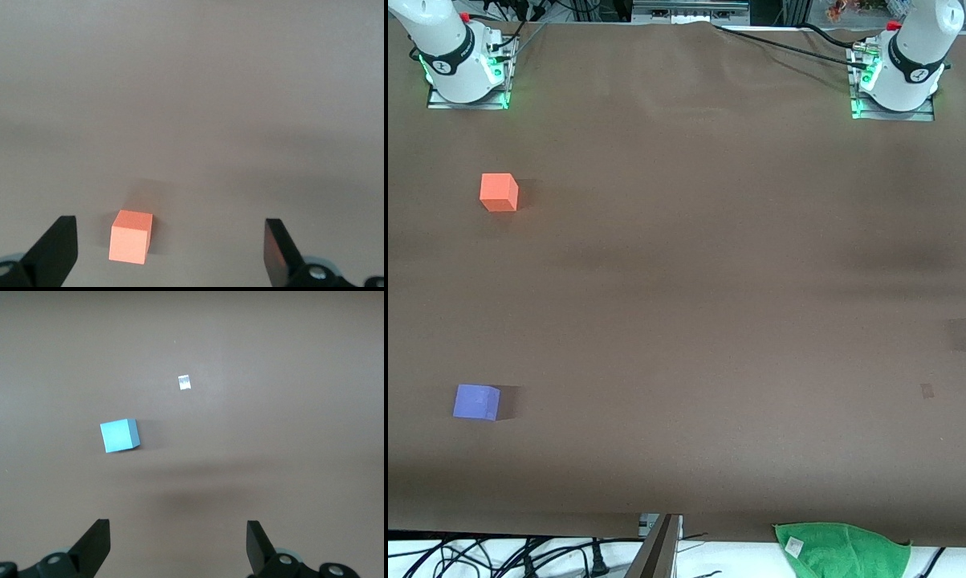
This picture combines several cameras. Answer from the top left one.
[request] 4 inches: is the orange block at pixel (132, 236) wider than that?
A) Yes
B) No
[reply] B) No
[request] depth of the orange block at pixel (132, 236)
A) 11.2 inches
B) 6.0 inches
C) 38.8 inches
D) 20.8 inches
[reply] D) 20.8 inches
